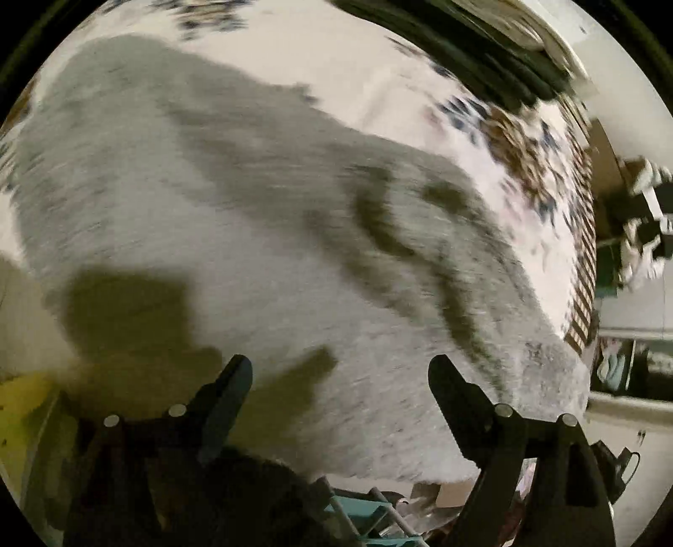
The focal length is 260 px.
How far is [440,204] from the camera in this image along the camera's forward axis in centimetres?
19.6

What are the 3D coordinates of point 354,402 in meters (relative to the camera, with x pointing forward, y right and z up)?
(0.171, 0.011, -0.085)

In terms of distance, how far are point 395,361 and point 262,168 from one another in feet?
0.542

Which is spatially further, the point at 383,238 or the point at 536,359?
the point at 536,359

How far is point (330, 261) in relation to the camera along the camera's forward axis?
0.168 m

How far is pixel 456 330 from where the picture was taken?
7.96 inches

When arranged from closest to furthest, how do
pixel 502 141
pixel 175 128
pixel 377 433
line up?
pixel 175 128 → pixel 377 433 → pixel 502 141

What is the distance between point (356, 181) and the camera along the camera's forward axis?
0.173 metres

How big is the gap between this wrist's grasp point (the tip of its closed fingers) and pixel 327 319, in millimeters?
38

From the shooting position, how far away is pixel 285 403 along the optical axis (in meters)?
0.150

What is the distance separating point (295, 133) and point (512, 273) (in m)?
0.241

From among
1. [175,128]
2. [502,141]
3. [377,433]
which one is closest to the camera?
[175,128]

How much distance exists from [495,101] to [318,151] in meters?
0.292

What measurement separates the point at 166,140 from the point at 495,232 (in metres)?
0.288

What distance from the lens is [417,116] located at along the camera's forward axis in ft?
0.620

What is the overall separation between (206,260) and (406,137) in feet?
0.593

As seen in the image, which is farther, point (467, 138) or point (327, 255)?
point (467, 138)

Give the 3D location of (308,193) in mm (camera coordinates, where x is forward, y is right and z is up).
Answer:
(162, -20, 60)

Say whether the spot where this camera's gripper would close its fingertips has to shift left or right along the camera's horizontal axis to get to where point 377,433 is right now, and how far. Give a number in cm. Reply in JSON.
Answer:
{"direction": "right", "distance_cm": 3.1}

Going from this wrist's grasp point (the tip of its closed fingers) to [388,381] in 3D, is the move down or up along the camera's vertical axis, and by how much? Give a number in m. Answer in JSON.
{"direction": "down", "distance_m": 0.037}

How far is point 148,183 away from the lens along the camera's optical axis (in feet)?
0.406

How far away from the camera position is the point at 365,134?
17.2 centimetres

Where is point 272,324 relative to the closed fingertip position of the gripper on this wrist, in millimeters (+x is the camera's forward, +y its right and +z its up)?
(23, -41, 11)

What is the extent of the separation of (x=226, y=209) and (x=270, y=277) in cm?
5.1

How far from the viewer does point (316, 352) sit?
162 millimetres

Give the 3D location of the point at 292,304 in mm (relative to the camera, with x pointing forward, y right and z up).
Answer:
(159, -29, -12)

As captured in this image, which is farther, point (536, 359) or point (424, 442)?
point (536, 359)
